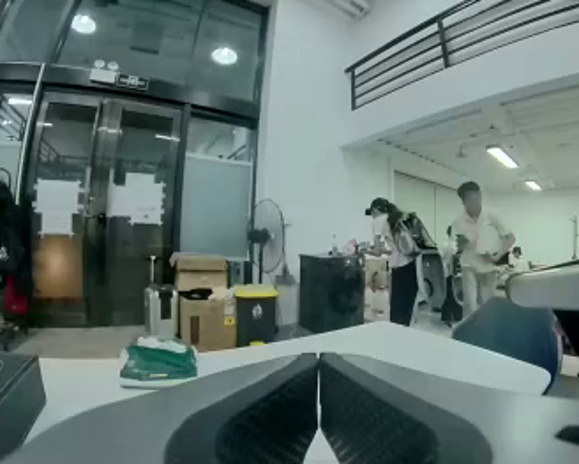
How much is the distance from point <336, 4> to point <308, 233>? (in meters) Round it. 3.73 m
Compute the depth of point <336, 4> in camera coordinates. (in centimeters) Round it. 343 cm
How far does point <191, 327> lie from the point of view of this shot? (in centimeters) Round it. 217 cm
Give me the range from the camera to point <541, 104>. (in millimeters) 2085 mm
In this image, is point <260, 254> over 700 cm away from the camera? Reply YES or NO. NO
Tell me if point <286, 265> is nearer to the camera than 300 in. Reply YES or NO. YES
